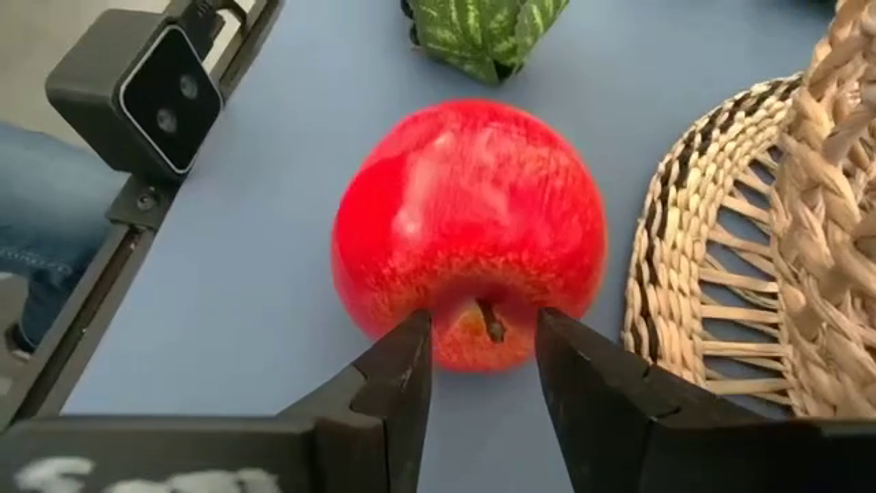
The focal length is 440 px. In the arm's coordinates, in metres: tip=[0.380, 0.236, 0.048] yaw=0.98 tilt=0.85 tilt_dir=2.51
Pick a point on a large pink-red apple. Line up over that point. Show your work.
Large pink-red apple: pixel (470, 238)
Where the gripper would land: (478, 335)
Offset right in the image ≈ -0.004 m
Offset up in the image ≈ 0.015 m
Image right, in the arm's axes = (cos(yaw), sin(yaw)) = (cos(0.98), sin(0.98)) = (0.557, 0.830)
Image up, in the arm's axes = (-sin(yaw), cos(yaw)) = (-0.830, 0.557)
Move = offset right · image right + offset up · image up = -0.004 · (0.557, 0.830) + 0.015 · (-0.830, 0.557) = (-0.015, 0.005) m
Target = tip + move = (0.380, 0.236) + (-0.015, 0.005) = (0.365, 0.241) m
Distance to move = √((-0.015)² + 0.005²) = 0.016 m
Lined up before the move (within 0.02 m)? 0.016 < 0.02, so yes
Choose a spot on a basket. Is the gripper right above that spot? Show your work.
Basket: pixel (753, 264)
Where the gripper would land: (478, 335)
Offset right in the image ≈ 0.124 m
Offset up in the image ≈ 0.046 m
Image right, in the arm's axes = (cos(yaw), sin(yaw)) = (cos(0.98), sin(0.98)) = (0.557, 0.830)
Image up, in the arm's axes = (-sin(yaw), cos(yaw)) = (-0.830, 0.557)
Move = offset right · image right + offset up · image up = 0.124 · (0.557, 0.830) + 0.046 · (-0.830, 0.557) = (0.031, 0.129) m
Target = tip + move = (0.380, 0.236) + (0.031, 0.129) = (0.411, 0.365) m
Distance to move = √(0.031² + 0.129²) = 0.133 m
Lined up (within 0.02 m)? 0.133 ≥ 0.02, so no
